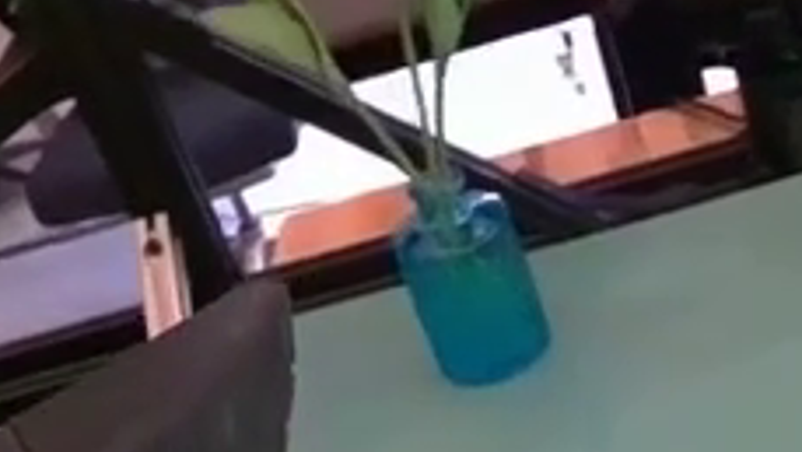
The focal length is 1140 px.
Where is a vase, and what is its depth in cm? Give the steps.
Position in the image: (467, 271)
Opposite edges: (436, 182), (502, 379)
Size in pixels = √((502 - 436)² + (379 - 182)²) = 208 px
Real size ≈ 10.5 cm
Distance = focal length × real size / size in pixels = 1140 × 10.5 / 208 = 57.5 cm
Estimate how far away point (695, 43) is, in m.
0.646
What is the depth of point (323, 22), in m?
1.060
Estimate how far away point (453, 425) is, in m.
0.564
